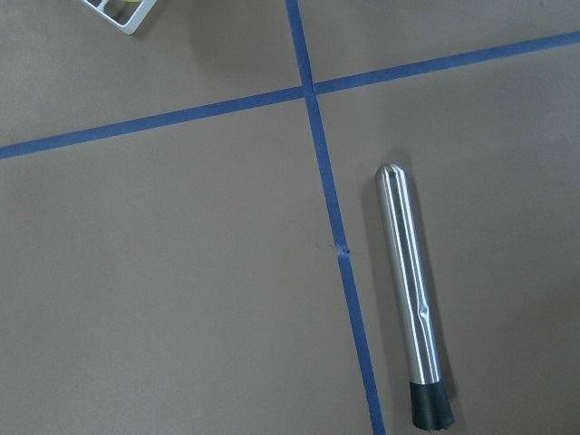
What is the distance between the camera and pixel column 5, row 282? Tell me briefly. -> I'd say 13.8 inches.
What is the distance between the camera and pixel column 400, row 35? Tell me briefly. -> I'd say 13.8 inches.
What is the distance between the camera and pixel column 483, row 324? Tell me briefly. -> I'd say 13.9 inches.
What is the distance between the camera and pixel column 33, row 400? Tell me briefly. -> I'd say 13.9 inches.
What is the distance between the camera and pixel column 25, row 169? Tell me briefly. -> I'd say 13.8 inches.
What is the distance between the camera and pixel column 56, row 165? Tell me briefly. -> I'd say 13.8 inches.
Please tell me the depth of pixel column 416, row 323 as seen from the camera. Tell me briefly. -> I'd estimate 13.2 inches.
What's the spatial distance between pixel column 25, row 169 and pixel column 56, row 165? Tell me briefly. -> My estimate is 1.0 inches.
